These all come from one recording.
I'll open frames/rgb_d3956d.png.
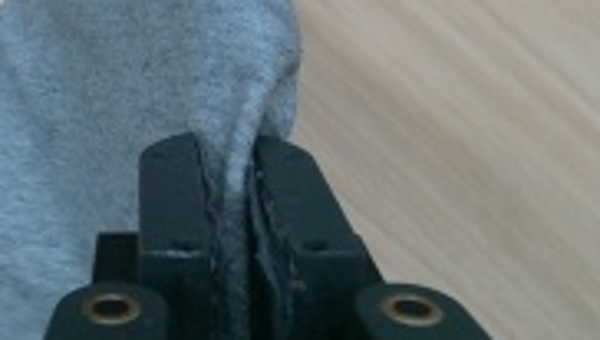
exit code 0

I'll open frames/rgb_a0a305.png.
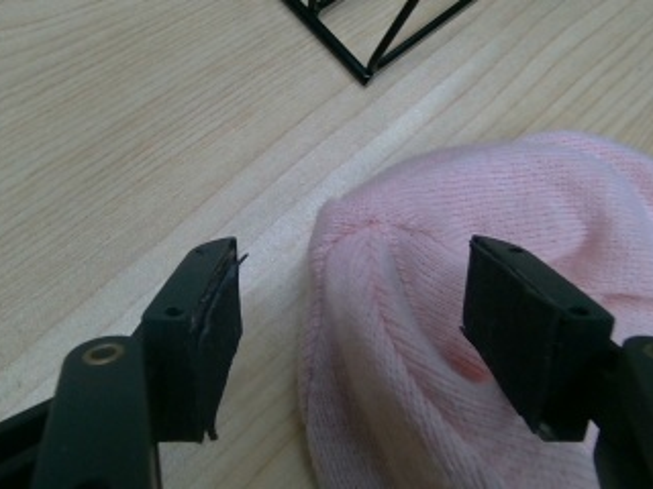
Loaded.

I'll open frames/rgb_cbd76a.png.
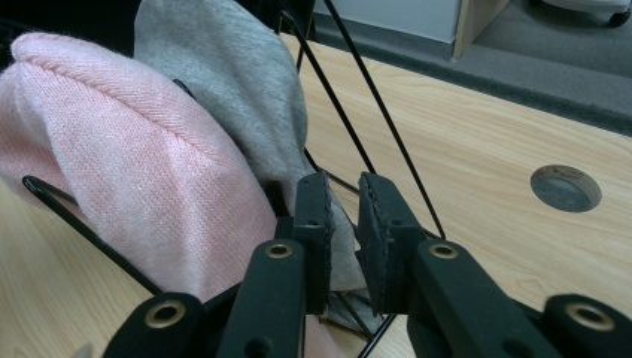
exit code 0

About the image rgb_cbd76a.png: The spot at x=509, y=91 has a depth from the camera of 117.3 cm.
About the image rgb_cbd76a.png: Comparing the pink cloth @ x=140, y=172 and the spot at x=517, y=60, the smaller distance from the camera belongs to the pink cloth @ x=140, y=172.
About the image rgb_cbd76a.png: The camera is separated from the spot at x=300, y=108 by 14.6 cm.
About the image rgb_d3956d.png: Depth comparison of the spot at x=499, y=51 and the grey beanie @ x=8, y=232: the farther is the spot at x=499, y=51.
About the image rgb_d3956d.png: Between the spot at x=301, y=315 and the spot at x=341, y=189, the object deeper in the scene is the spot at x=341, y=189.
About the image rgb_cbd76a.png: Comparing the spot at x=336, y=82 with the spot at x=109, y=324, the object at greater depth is the spot at x=336, y=82.
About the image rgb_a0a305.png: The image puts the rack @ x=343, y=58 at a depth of 16.2 cm.
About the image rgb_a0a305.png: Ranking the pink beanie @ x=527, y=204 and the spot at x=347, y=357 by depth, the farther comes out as the pink beanie @ x=527, y=204.
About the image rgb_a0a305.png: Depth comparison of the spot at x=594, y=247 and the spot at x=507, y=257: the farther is the spot at x=594, y=247.
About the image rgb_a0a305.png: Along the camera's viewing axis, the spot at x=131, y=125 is 14.8 cm out.
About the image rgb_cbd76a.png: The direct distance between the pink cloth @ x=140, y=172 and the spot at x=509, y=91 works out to 134.7 cm.
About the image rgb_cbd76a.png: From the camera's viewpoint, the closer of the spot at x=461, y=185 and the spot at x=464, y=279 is the spot at x=464, y=279.
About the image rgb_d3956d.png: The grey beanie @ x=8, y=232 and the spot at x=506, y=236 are 15.2 cm apart.
